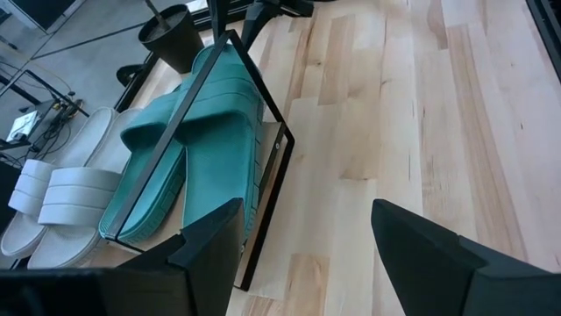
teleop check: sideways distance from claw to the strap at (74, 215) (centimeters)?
Left: 25.8 centimetres
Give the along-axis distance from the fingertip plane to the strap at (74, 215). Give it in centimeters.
Roughly 19.5 centimetres
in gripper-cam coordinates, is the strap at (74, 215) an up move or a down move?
Down
